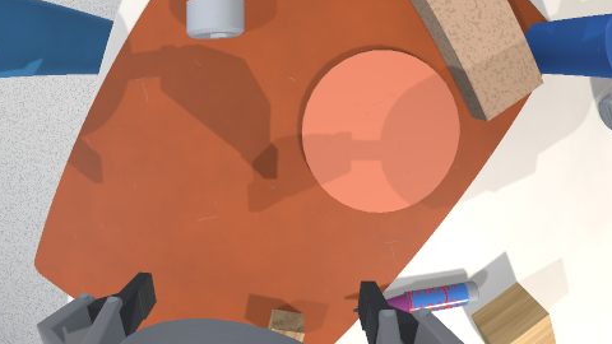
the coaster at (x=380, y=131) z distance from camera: 207 mm
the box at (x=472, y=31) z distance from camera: 178 mm
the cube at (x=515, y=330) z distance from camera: 212 mm
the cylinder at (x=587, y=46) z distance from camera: 142 mm
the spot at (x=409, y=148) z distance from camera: 210 mm
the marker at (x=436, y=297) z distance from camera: 227 mm
